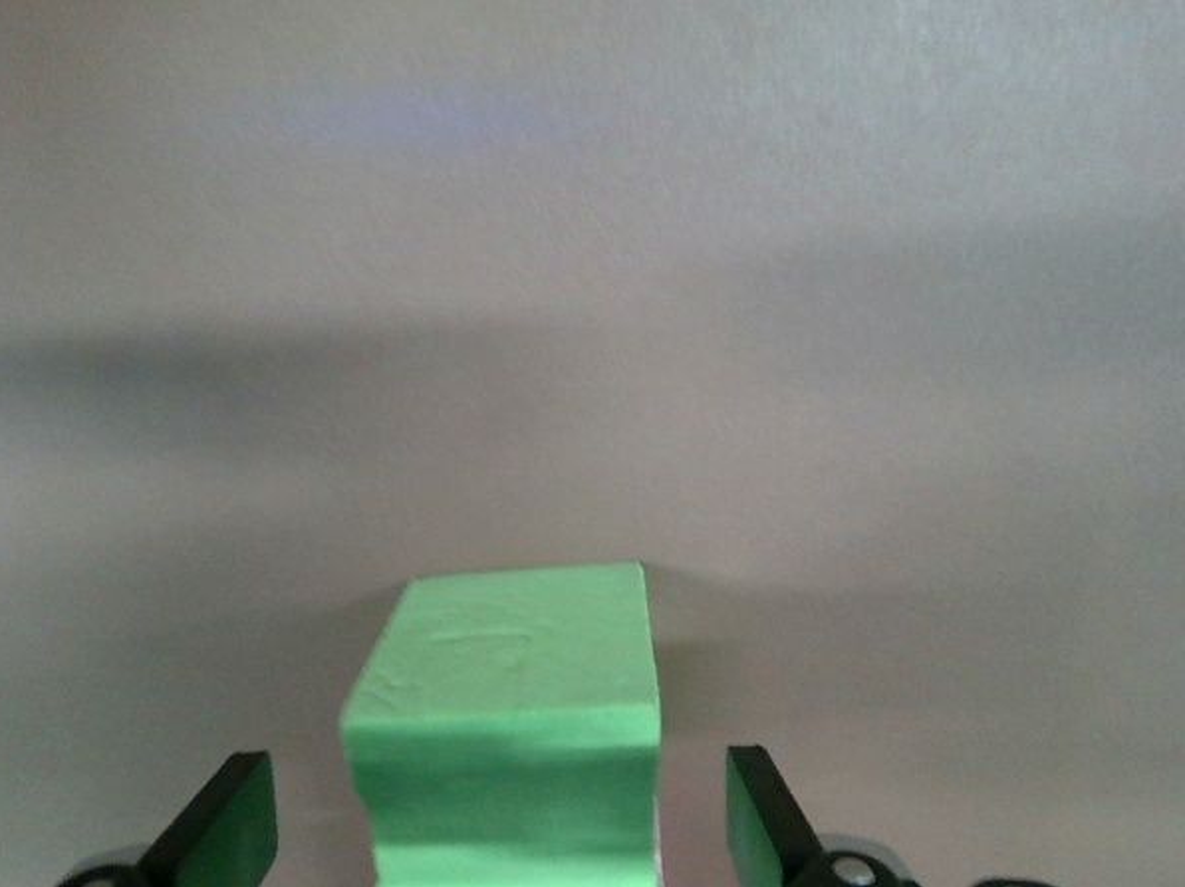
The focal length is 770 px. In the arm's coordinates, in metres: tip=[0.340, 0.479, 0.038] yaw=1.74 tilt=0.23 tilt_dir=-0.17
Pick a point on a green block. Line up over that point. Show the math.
Green block: at (505, 774)
Going straight down, the gripper lands at: (504, 758)
Error right in the picture ≈ 0.005 m
Error up in the picture ≈ 0.023 m (measured in the arm's xy plane; from this camera angle, the point appears below the landing spot)
Picture right, in the arm's axes = (cos(yaw), sin(yaw)) = (cos(1.74), sin(1.74)) = (-0.168, 0.986)
Picture up, in the arm's axes = (-sin(yaw), cos(yaw)) = (-0.986, -0.168)
Move = error right · picture right + error up · picture up = 0.005 · (-0.168, 0.986) + 0.023 · (-0.986, -0.168) = (-0.024, 0.001) m
New position = tip + move = (0.340, 0.479) + (-0.024, 0.001) = (0.316, 0.480) m
Length of the move = √((-0.024)² + 0.001²) = 0.024 m
Lined up before the move (within 0.02 m)? 0.024 ≥ 0.02, so no
